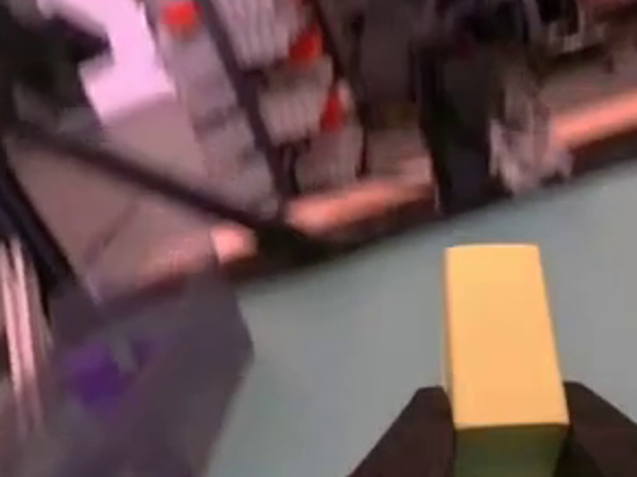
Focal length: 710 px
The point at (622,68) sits 3.4 metres from the camera.
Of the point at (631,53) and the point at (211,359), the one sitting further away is the point at (631,53).
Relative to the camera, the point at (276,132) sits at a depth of 2.8 metres.
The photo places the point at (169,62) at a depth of 2.7 metres.
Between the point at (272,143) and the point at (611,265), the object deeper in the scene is the point at (272,143).
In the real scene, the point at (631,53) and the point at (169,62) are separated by 2.3 metres, point to point.
